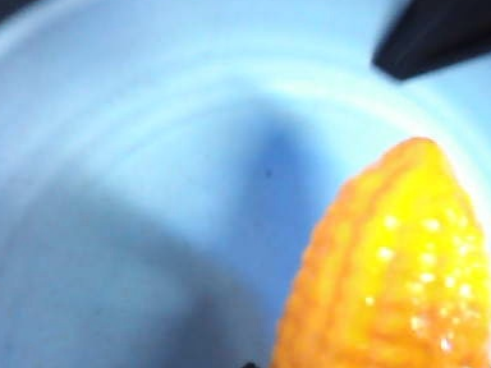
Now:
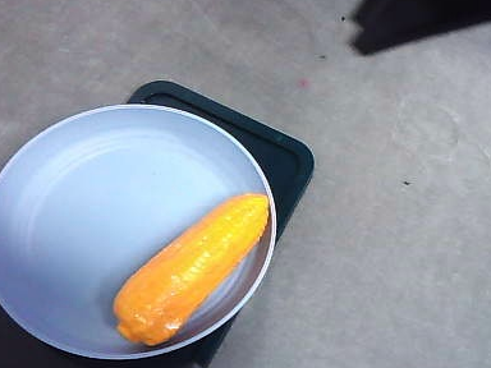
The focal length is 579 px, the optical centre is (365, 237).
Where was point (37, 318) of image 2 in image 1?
out of view
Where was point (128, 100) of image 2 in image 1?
out of view
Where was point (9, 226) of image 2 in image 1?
out of view
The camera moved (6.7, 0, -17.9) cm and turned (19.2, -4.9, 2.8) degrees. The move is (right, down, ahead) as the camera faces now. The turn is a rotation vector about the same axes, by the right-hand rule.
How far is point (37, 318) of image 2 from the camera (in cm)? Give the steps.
Match in image 1: out of view, so can't triangulate
Estimated depth ≈ 38.8 cm
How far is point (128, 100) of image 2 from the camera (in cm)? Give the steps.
Match in image 1: out of view, so can't triangulate
Estimated depth ≈ 50.0 cm
